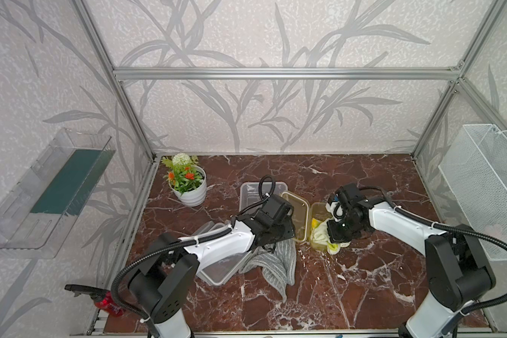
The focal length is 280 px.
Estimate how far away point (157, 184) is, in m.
1.14
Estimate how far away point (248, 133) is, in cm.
118.9
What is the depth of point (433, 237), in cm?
50.6
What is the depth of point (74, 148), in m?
0.80
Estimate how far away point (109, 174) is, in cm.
98.2
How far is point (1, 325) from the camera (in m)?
0.59
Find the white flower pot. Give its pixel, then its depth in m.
(196, 197), 1.014 m
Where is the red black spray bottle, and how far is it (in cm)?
(102, 298), 72.8 cm
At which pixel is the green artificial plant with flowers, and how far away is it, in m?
(184, 173), 0.945 m
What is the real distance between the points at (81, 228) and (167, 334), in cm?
47.9
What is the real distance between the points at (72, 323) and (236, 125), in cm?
84.7
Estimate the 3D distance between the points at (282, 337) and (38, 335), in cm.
61.3
